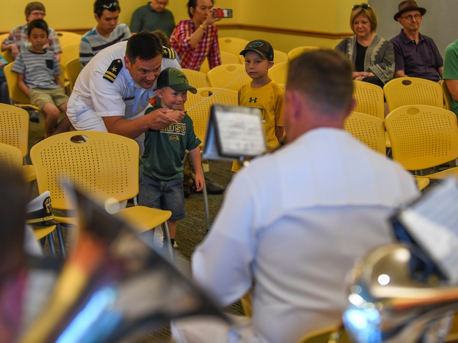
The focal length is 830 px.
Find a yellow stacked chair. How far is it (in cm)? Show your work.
Position in the image: (93, 174)
Opposite edges: (33, 146), (170, 212)
Size in the image = √((170 - 33)² + (212 - 146)²) = 152 px
True size ≈ 79.0 cm
Depth = focal length × true size / size in the image = 830 × 79.0 / 152 = 431.4 cm
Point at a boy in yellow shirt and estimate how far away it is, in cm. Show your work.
Position in the image: (263, 91)
Opposite edges: (256, 40), (269, 147)
Size in the image = √((269 - 256)² + (147 - 40)²) = 108 px
True size ≈ 63.3 cm
Depth = focal length × true size / size in the image = 830 × 63.3 / 108 = 486.5 cm
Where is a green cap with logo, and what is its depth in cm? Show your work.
Position in the image: (174, 80)
Opposite edges: (159, 75), (196, 89)
Size in the image = √((196 - 159)² + (89 - 75)²) = 40 px
True size ≈ 21.1 cm
Depth = focal length × true size / size in the image = 830 × 21.1 / 40 = 437.8 cm
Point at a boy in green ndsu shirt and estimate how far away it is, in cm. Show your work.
Position in the image: (169, 152)
Opposite edges: (172, 244), (174, 68)
Size in the image = √((174 - 172)² + (244 - 68)²) = 176 px
True size ≈ 95.0 cm
Depth = focal length × true size / size in the image = 830 × 95.0 / 176 = 448.0 cm
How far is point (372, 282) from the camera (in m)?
2.46
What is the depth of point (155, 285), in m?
2.36
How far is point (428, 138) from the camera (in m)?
4.94
